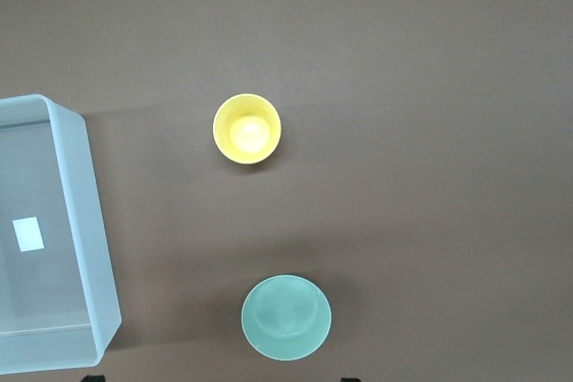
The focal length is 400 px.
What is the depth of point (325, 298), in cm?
53.4
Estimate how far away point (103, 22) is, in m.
0.501
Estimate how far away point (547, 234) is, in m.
0.534
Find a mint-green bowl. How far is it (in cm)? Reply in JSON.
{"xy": [285, 311], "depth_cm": 56.8}
